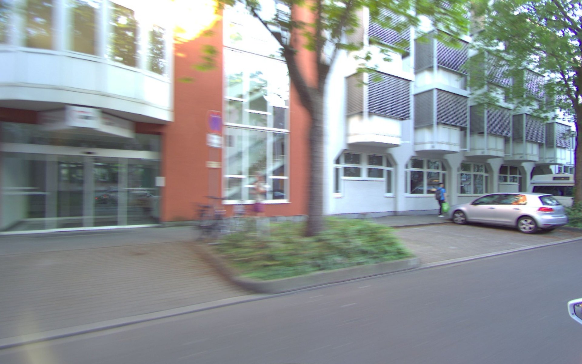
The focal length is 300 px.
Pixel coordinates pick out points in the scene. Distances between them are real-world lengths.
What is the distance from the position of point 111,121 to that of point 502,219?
560 inches

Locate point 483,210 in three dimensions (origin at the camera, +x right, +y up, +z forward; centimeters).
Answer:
(788, -103, 1235)

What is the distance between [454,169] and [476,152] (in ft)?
5.30

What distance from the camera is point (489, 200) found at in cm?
1228

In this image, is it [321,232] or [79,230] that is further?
[79,230]

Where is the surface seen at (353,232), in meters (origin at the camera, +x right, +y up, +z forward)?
(1.23, -0.93, 6.05)

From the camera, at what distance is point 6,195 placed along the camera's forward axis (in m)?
9.26

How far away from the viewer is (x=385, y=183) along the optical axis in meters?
16.3

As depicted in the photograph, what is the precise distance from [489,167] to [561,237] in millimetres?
11742

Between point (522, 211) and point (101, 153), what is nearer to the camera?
point (101, 153)

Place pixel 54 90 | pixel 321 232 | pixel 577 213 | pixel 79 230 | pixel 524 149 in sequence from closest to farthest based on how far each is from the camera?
pixel 321 232 < pixel 54 90 < pixel 79 230 < pixel 577 213 < pixel 524 149

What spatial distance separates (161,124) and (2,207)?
512cm

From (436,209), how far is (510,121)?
33.4 ft

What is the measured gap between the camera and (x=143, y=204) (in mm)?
11850

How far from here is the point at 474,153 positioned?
18.4 metres

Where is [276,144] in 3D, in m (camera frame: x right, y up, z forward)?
(-0.86, 2.03, 15.80)

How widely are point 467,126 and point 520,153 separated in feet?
16.8

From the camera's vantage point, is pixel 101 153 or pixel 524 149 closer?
pixel 101 153

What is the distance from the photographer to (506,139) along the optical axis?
20520 millimetres

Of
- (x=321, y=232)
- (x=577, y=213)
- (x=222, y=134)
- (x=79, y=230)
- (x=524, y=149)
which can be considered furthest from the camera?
(x=524, y=149)

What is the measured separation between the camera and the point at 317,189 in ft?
19.0

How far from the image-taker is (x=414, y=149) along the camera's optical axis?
16109 millimetres

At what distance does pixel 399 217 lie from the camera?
13.7m
